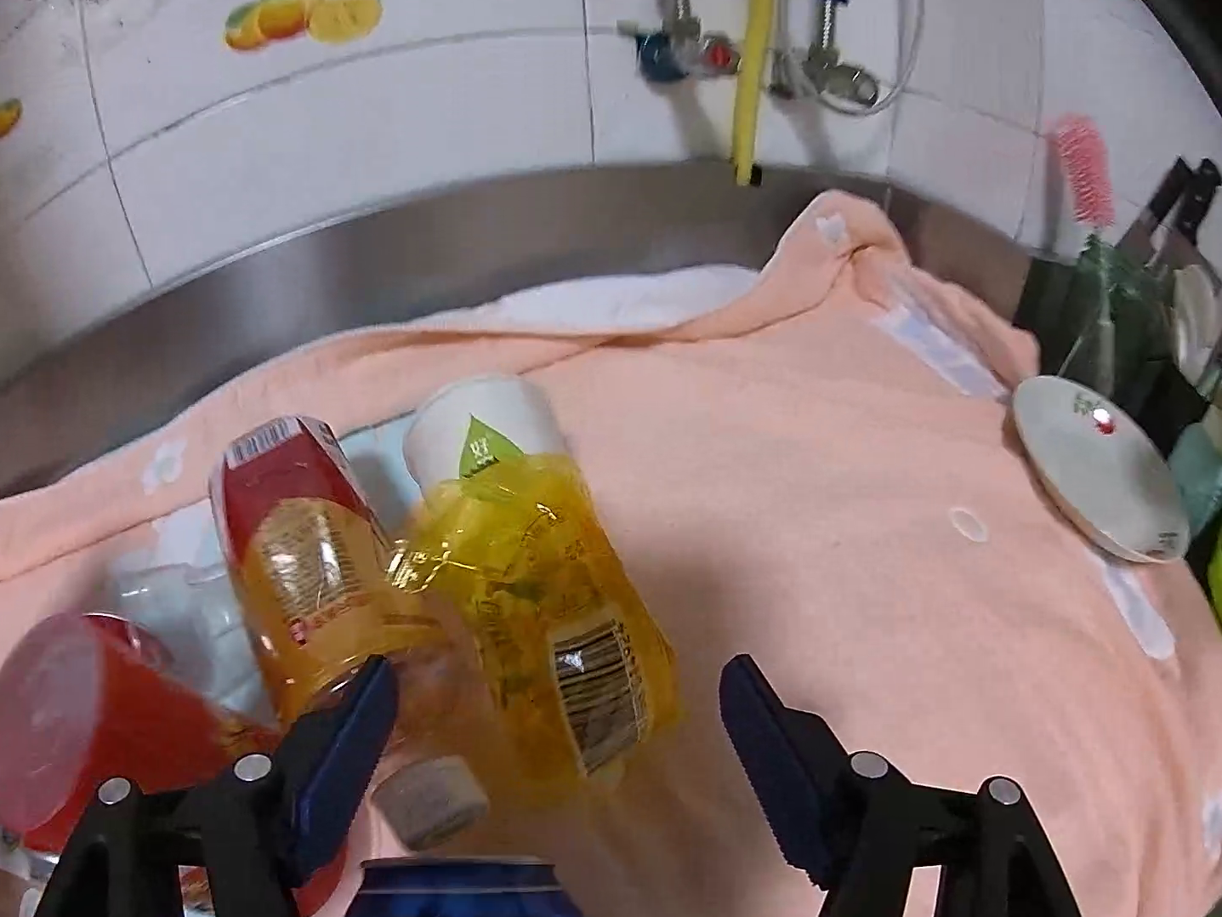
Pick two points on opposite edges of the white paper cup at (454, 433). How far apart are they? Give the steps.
Physical size ≈ 6.0 cm
Edge pixels: (403, 449), (549, 406)
Size in the image = √((549 − 403)² + (449 − 406)²) = 152 px
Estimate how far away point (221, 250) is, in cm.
26.4
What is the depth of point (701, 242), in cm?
35.1
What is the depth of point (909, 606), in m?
0.191
